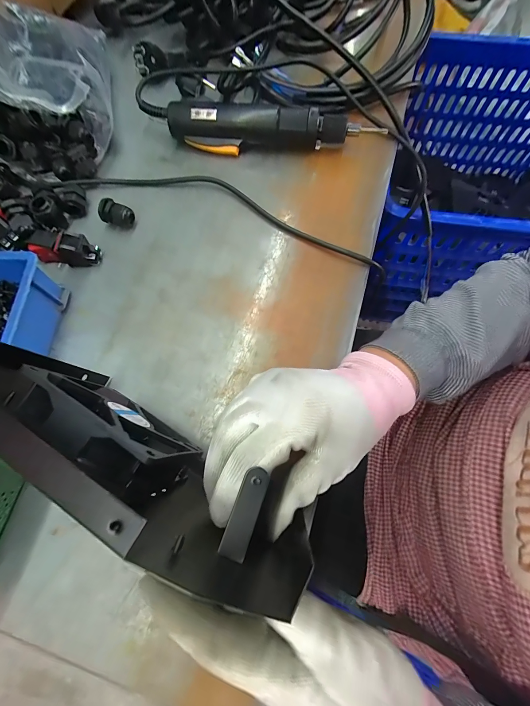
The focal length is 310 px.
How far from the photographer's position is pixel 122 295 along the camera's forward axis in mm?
315

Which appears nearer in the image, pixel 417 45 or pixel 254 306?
pixel 254 306

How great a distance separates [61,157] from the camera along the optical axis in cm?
34.4

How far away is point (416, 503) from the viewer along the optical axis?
1.034 feet

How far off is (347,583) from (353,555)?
0.036m

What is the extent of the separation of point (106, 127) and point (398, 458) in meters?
0.514

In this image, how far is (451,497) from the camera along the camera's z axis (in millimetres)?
276

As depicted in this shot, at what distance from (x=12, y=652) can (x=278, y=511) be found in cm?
24.1

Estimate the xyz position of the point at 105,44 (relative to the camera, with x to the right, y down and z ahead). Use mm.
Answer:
(-230, -443, 439)

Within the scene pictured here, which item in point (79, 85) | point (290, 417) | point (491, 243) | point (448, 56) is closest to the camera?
point (290, 417)

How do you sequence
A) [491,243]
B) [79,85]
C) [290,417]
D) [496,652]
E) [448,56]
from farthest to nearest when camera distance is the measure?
[448,56]
[491,243]
[79,85]
[496,652]
[290,417]

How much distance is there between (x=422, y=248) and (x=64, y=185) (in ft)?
1.671

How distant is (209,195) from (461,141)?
27.84 inches

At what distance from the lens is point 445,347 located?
22.5 centimetres

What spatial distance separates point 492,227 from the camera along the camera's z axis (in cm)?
42.3

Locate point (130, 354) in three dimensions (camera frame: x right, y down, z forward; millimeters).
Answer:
(-129, 2, 292)

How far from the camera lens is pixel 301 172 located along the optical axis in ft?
1.255

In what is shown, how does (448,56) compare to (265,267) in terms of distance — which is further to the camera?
(448,56)

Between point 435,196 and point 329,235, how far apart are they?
12.78 inches

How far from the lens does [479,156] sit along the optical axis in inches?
29.03

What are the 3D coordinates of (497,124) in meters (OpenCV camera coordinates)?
(0.507, -0.498, 0.665)

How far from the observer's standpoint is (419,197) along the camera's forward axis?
0.396m

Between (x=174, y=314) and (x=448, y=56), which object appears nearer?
(x=174, y=314)
